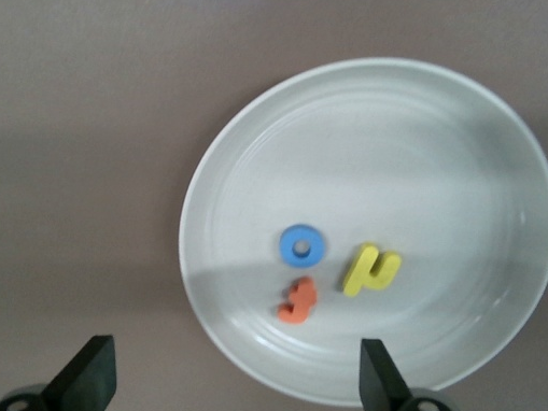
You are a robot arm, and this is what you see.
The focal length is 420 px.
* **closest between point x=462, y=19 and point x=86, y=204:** point x=462, y=19
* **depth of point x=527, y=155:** 20.7 cm
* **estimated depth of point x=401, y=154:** 22.7 cm
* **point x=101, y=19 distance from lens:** 21.3 cm
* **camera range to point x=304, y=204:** 23.8 cm
